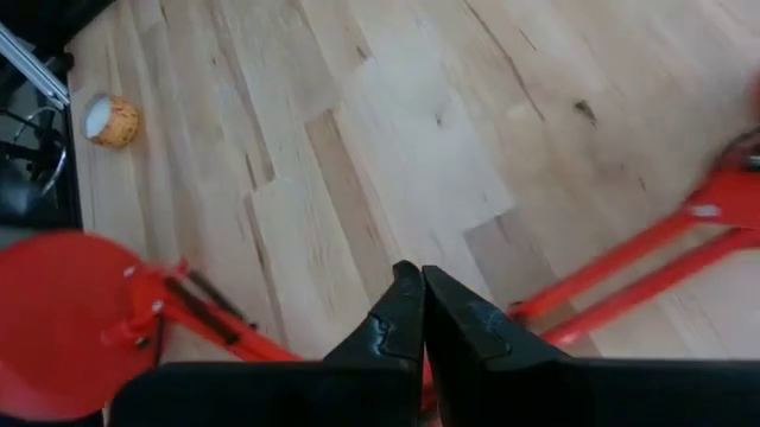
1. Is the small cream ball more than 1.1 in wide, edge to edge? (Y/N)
Y
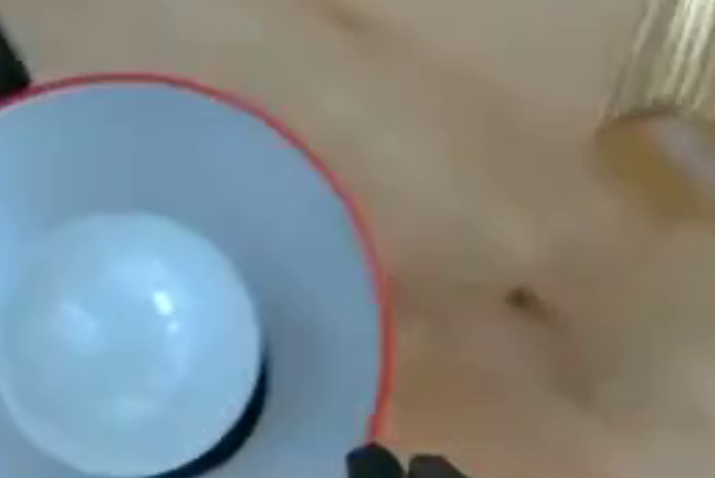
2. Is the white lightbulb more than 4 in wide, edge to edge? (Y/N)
N
